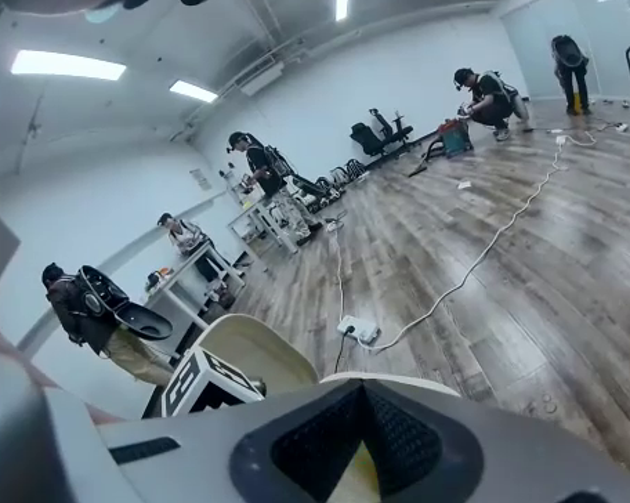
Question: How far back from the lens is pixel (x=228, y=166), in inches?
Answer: 205 inches

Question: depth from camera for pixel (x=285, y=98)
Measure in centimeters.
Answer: 435 centimeters

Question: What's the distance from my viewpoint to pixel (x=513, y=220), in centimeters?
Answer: 83 centimeters

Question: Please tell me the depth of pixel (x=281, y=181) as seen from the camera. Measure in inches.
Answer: 99 inches

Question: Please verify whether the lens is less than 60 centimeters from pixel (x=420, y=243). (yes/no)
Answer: no

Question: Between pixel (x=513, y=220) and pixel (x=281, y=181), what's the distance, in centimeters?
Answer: 232 centimeters

